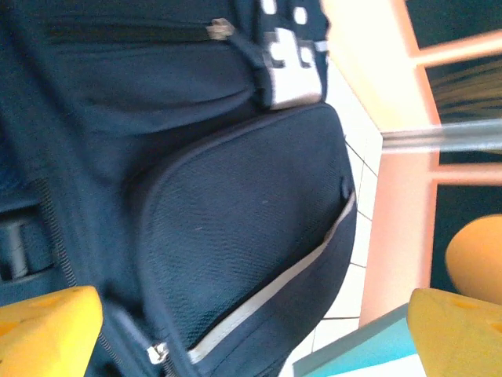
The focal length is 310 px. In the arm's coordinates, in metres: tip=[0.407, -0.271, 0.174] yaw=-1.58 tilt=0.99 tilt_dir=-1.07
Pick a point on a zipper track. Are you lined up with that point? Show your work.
Zipper track: at (48, 211)
Where the gripper would land if lowered straight down: (111, 259)
Error right in the image ≈ -0.021 m
Error up in the image ≈ 0.024 m
Image right, in the arm's axes = (cos(yaw), sin(yaw)) = (cos(-1.58), sin(-1.58)) = (-0.009, -1.000)
Image up, in the arm's axes = (-sin(yaw), cos(yaw)) = (1.000, -0.009)
Move = error right × image right + error up × image up = -0.021 × (-0.009, -1.000) + 0.024 × (1.000, -0.009) = (0.024, 0.021) m
Target = tip + move = (0.407, -0.271) + (0.024, 0.021) = (0.431, -0.250) m
Distance to move = √(0.024² + 0.021²) = 0.032 m
Lined up (within 0.02 m)? 0.032 ≥ 0.02, so no
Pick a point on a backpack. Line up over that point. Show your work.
Backpack: at (176, 180)
Where the gripper would land if lowered straight down: (111, 259)
Error right in the image ≈ 0.024 m
Error up in the image ≈ 0.037 m
Image right, in the arm's axes = (cos(yaw), sin(yaw)) = (cos(-1.58), sin(-1.58)) = (-0.009, -1.000)
Image up, in the arm's axes = (-sin(yaw), cos(yaw)) = (1.000, -0.009)
Move = error right × image right + error up × image up = 0.024 × (-0.009, -1.000) + 0.037 × (1.000, -0.009) = (0.037, -0.024) m
Target = tip + move = (0.407, -0.271) + (0.037, -0.024) = (0.444, -0.295) m
Distance to move = √(0.037² + (-0.024)²) = 0.044 m
Lined up already (within 0.02 m)? 0.044 ≥ 0.02, so no
